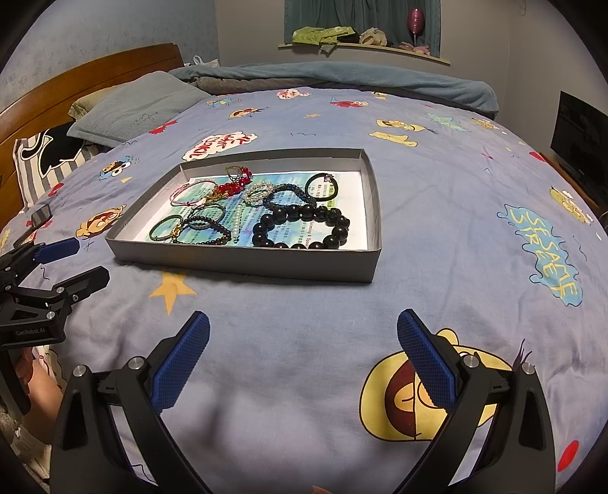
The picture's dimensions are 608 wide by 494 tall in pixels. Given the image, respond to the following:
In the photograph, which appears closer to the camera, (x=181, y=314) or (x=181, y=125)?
(x=181, y=314)

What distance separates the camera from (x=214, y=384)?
146 mm

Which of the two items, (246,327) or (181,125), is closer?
(246,327)

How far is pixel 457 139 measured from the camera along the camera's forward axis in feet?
1.405

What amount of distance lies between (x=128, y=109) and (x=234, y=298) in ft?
3.319

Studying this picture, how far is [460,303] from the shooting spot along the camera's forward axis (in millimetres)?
147

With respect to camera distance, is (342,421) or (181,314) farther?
(181,314)

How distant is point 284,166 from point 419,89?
1.005m

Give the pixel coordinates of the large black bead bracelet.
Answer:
[300,228]

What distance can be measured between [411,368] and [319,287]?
0.299 feet

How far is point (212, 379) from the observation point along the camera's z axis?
149 millimetres

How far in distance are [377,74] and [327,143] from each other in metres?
0.870

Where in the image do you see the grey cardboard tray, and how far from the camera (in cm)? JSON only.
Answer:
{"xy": [247, 262], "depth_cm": 17.9}

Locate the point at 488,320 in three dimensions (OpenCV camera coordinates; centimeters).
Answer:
(14.8, 5.6, 13.3)

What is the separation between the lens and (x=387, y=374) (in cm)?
13.1

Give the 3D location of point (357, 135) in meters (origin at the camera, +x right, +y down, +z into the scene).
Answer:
(0.113, -0.228, 0.421)

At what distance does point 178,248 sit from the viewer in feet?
0.591

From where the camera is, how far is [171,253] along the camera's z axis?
0.618 feet

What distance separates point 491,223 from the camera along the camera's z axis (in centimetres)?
21.2
